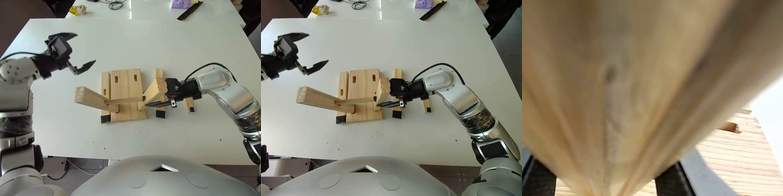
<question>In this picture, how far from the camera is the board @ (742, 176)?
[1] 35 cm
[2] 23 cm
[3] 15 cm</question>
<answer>[3]</answer>
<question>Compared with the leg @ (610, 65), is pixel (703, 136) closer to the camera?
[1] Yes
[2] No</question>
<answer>[2]</answer>
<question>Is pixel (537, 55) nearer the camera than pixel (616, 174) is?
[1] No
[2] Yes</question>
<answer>[2]</answer>
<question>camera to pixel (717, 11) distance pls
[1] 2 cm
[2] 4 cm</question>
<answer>[2]</answer>
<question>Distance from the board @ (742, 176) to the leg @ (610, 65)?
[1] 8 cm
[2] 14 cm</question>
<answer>[2]</answer>
